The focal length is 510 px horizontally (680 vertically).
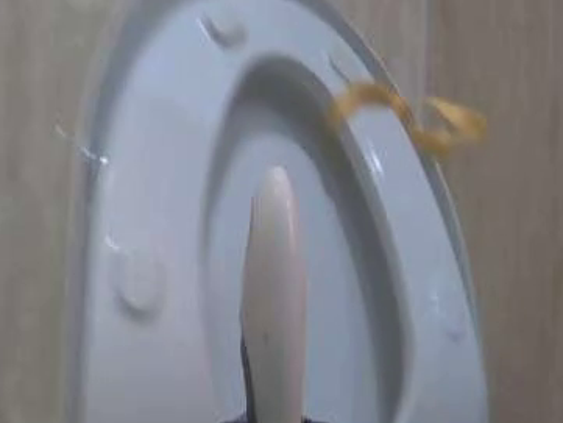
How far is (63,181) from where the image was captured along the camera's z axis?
649 mm

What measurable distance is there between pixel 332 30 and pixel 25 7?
39.7 centimetres

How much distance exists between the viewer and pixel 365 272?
0.496 metres

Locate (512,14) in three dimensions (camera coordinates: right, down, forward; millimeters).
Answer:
(381, -242, 887)

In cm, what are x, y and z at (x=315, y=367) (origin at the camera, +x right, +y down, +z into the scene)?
(3.1, 11.1, 47.1)

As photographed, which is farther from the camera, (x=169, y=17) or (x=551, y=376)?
(x=551, y=376)

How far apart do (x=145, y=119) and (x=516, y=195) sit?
0.648 meters

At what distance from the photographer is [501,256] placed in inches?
32.70

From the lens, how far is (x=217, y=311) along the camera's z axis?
439 millimetres

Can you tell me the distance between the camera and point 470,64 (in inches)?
37.27

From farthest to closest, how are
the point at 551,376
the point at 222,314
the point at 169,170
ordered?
the point at 551,376 > the point at 222,314 > the point at 169,170

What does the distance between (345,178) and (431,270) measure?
107 millimetres

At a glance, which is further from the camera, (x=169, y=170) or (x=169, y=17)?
(x=169, y=17)

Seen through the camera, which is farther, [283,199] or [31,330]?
[31,330]

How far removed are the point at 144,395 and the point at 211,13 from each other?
0.897 ft

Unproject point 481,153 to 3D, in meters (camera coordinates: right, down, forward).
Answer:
(0.340, -0.072, 0.897)

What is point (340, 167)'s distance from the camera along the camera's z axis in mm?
518

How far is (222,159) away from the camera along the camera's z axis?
467mm

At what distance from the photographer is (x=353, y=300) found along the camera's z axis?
0.496 meters

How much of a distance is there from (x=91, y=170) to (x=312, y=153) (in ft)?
0.815

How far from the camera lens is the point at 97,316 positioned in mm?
299

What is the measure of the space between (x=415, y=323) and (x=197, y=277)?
0.215m

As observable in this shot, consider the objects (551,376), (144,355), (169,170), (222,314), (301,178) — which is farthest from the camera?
(551,376)
